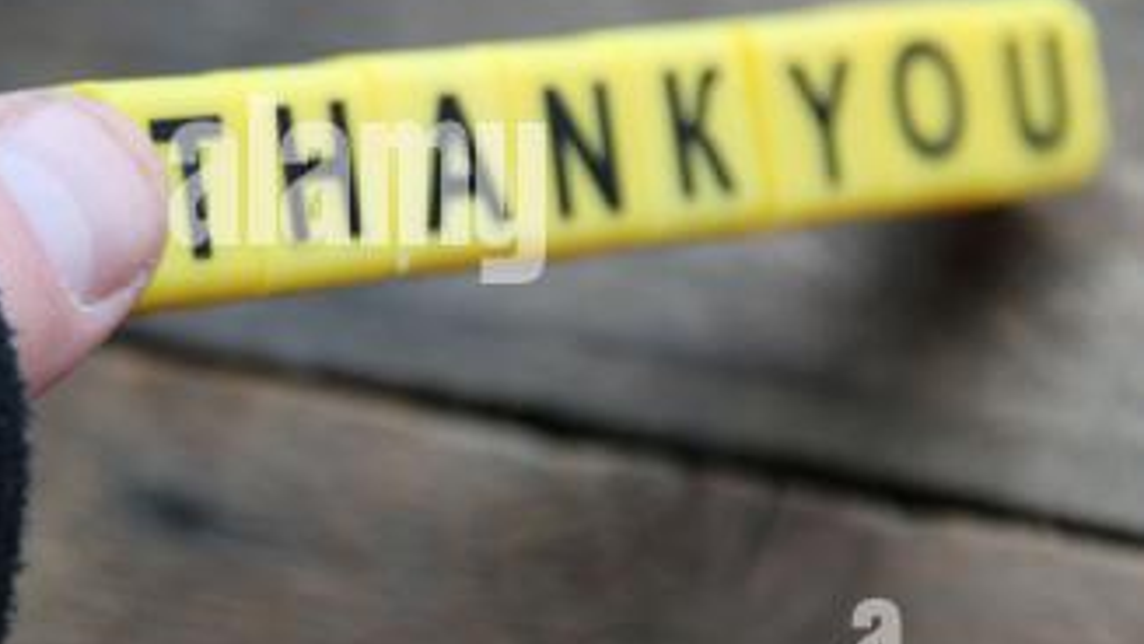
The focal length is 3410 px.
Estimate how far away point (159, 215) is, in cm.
24.2
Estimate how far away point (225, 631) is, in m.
0.289
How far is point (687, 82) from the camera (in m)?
0.268
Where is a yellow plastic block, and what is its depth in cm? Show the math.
Position in the image: (613, 141)
Edges: (173, 190), (1103, 85)
Size in the image = √((1103 - 173)² + (190 - 85)²) = 936 px
Actual size ≈ 7.3 cm
Distance from the camera = focal length · actual size / size in the image = 3410 · 7.3 / 936 = 26.6 cm
